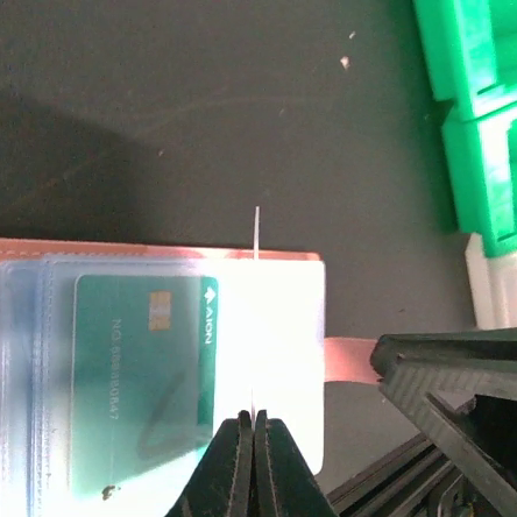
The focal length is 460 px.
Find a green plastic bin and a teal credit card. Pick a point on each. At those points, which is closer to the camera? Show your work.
Green plastic bin: at (477, 69), depth: about 29.0 cm
Teal credit card: at (144, 328), depth: about 12.7 cm
Comparison: 12.7 < 29.0
Answer: teal credit card
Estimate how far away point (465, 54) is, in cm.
28.2
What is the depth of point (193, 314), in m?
0.143
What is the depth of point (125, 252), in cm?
13.4
